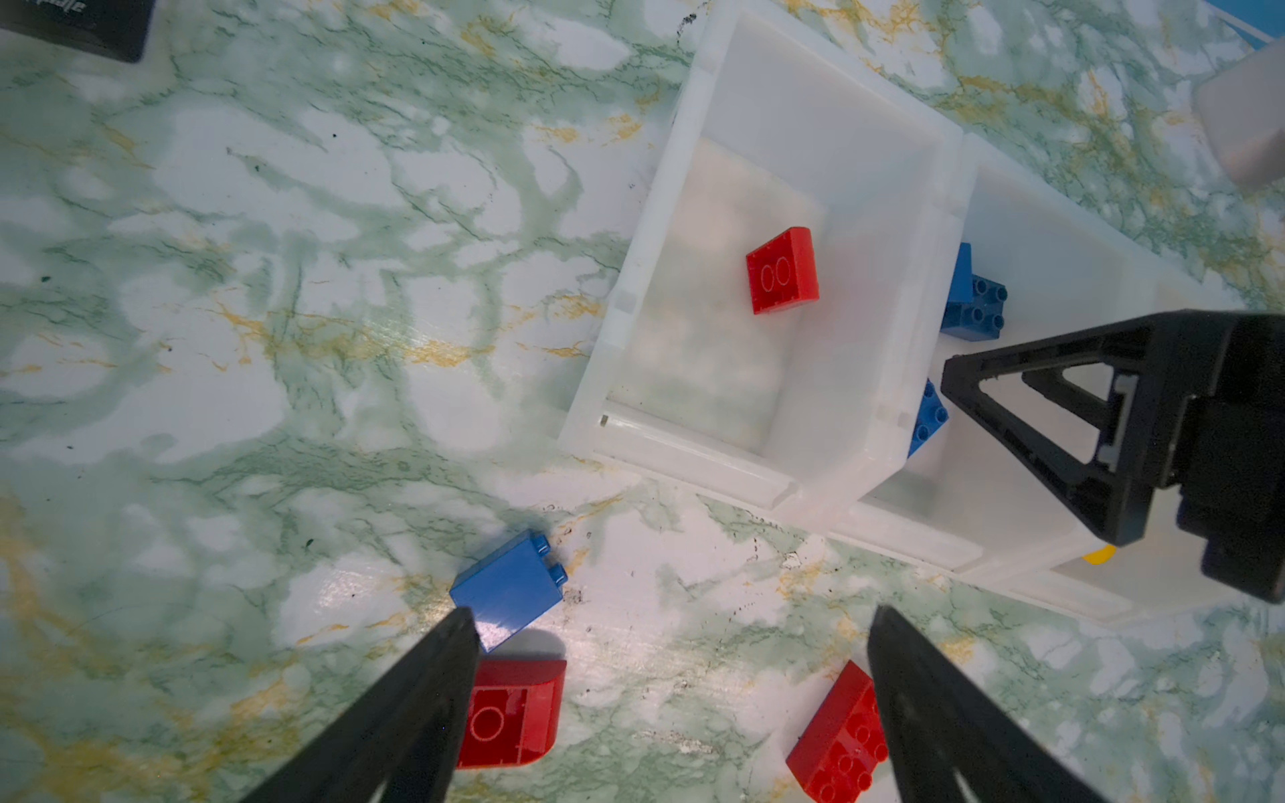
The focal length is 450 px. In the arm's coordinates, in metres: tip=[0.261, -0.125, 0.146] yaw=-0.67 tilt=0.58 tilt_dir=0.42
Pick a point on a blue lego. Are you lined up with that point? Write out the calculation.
Blue lego: at (510, 587)
Spot straight below the gripper: (583, 494)
Gap right in the picture ≈ -0.033 m
Gap up in the picture ≈ -0.034 m
Picture right, in the arm's axes = (cos(yaw), sin(yaw)) = (cos(-0.67), sin(-0.67)) = (0.784, -0.621)
Picture up, in the arm's axes = (-sin(yaw), cos(yaw)) = (0.621, 0.784)
Move = gap right * picture right + gap up * picture up = -0.033 * (0.784, -0.621) + (-0.034) * (0.621, 0.784) = (-0.047, -0.006) m
Target = tip + move = (0.261, -0.125) + (-0.047, -0.006) = (0.214, -0.131) m
Length of the move = sqrt((-0.047)^2 + (-0.006)^2) = 0.047 m
Lined up (within 0.02 m)? 0.047 >= 0.02, so no
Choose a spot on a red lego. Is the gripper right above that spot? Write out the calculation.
Red lego: at (836, 754)
Spot straight below the gripper: (583, 494)
Gap right in the picture ≈ 0.130 m
Gap up in the picture ≈ -0.132 m
Picture right, in the arm's axes = (cos(yaw), sin(yaw)) = (cos(-0.67), sin(-0.67)) = (0.784, -0.621)
Picture up, in the arm's axes = (-sin(yaw), cos(yaw)) = (0.621, 0.784)
Move = gap right * picture right + gap up * picture up = 0.130 * (0.784, -0.621) + (-0.132) * (0.621, 0.784) = (0.020, -0.184) m
Target = tip + move = (0.261, -0.125) + (0.020, -0.184) = (0.281, -0.309) m
Length of the move = sqrt(0.020^2 + (-0.184)^2) = 0.185 m
Lined up (within 0.02 m)? 0.185 >= 0.02, so no
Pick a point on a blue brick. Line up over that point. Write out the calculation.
Blue brick: at (970, 322)
Spot straight below the gripper: (583, 494)
Gap right in the picture ≈ 0.221 m
Gap up in the picture ≈ 0.085 m
Picture right, in the arm's axes = (cos(yaw), sin(yaw)) = (cos(-0.67), sin(-0.67)) = (0.784, -0.621)
Picture up, in the arm's axes = (-sin(yaw), cos(yaw)) = (0.621, 0.784)
Move = gap right * picture right + gap up * picture up = 0.221 * (0.784, -0.621) + 0.085 * (0.621, 0.784) = (0.226, -0.071) m
Target = tip + move = (0.261, -0.125) + (0.226, -0.071) = (0.487, -0.196) m
Length of the move = sqrt(0.226^2 + (-0.071)^2) = 0.237 m
Lined up before moving (within 0.02 m)? 0.237 >= 0.02, so no
